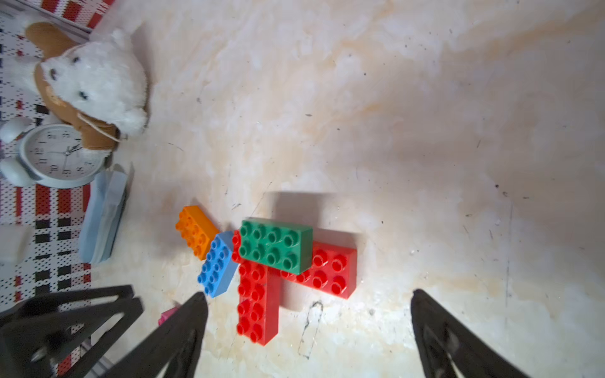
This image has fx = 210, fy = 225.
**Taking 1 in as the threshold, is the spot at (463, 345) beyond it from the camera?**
yes

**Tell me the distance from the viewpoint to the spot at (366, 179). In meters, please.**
I'd say 0.173 m.

